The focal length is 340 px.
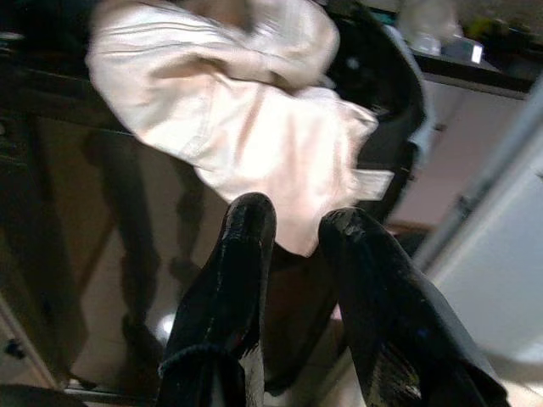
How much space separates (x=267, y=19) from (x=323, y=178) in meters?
0.153

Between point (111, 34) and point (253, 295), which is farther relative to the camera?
point (111, 34)

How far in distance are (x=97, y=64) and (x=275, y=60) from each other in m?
0.156

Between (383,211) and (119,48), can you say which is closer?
(119,48)

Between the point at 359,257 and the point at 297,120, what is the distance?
25.0 centimetres

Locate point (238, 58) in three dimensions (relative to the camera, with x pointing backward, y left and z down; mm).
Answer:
(-297, 27, -122)

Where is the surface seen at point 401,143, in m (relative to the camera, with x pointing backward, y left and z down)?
(-0.346, -0.133, -0.056)

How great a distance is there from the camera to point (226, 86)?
0.302 m

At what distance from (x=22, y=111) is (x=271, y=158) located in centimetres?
26.6

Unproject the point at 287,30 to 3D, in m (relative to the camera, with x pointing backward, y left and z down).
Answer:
(-0.308, -0.015, -0.153)

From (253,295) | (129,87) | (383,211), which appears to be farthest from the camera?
(383,211)

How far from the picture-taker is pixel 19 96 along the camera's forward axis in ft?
1.129

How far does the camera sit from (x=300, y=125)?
311 millimetres

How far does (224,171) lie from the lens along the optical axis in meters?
0.309

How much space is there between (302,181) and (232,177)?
2.57 inches

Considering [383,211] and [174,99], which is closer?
[174,99]

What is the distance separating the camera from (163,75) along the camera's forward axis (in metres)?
0.290

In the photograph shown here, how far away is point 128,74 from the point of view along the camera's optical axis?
0.956 feet

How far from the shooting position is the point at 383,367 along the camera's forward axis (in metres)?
0.063

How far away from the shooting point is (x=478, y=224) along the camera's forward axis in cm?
30.1

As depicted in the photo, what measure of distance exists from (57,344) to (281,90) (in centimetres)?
68.7

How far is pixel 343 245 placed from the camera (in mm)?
83

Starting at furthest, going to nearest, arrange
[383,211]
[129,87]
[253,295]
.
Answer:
1. [383,211]
2. [129,87]
3. [253,295]
